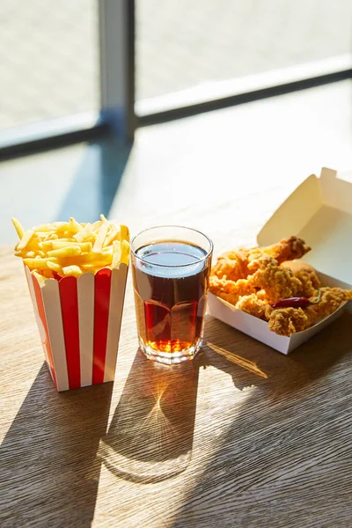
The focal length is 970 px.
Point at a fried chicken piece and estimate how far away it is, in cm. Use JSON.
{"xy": [251, 257], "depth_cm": 105.2}
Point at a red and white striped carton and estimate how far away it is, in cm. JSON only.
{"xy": [80, 325], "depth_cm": 91.8}
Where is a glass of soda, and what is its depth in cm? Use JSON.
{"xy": [170, 290], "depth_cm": 95.2}
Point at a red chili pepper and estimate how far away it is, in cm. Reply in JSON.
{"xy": [296, 302], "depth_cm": 101.0}
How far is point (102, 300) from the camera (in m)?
0.91
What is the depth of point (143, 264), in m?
0.95
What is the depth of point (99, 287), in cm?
90.2
